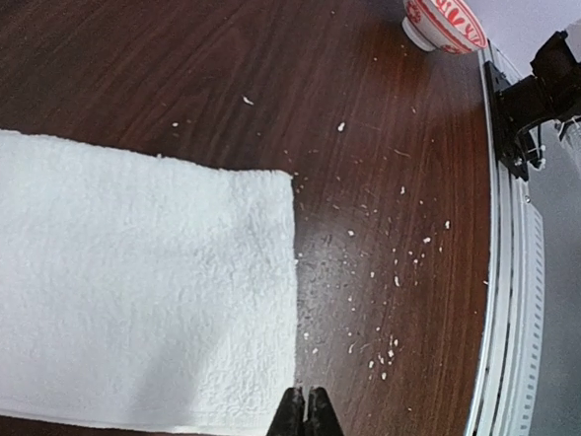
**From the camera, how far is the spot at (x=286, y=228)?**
15.9 cm

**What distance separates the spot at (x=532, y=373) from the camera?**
25.9 cm

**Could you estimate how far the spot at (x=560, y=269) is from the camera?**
35.2 cm

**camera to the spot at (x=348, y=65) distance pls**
25.0 cm

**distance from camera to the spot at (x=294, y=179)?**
19.5 cm

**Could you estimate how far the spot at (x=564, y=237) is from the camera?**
38.9 cm

